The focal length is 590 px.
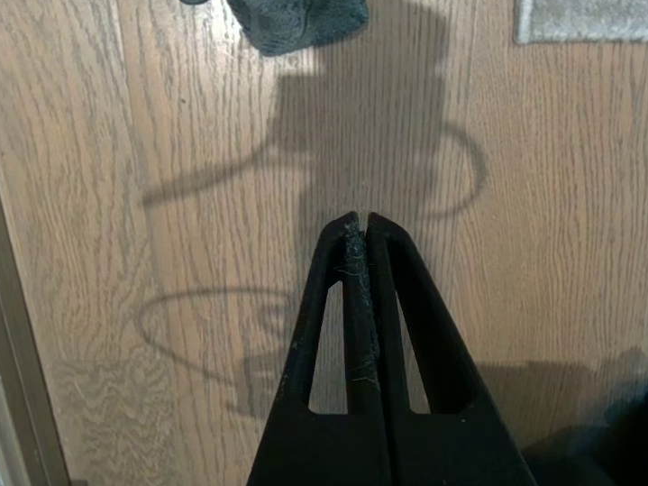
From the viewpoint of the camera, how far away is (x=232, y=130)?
0.46m

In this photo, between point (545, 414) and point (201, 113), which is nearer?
point (201, 113)

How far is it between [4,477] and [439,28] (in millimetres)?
502

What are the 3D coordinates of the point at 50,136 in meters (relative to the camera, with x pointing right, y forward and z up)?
(-0.212, 0.453, 0.082)

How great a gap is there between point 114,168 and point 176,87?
0.08 meters

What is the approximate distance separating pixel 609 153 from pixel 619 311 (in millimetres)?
144

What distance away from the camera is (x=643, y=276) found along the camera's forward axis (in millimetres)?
503

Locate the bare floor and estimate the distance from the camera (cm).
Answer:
[592,203], 47.8 cm

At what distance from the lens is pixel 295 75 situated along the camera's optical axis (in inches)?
17.32

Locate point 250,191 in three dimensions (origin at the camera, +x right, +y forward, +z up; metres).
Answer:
(-0.060, 0.474, 0.041)

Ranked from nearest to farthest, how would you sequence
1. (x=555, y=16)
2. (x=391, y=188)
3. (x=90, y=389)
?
(x=555, y=16) < (x=391, y=188) < (x=90, y=389)

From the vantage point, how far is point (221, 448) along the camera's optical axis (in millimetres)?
572

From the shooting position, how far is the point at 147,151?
0.46 metres

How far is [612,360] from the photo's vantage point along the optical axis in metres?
0.53

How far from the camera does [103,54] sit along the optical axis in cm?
43.2

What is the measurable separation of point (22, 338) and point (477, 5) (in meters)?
0.45

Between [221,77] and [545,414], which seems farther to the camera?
[545,414]

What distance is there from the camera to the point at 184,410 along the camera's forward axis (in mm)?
555
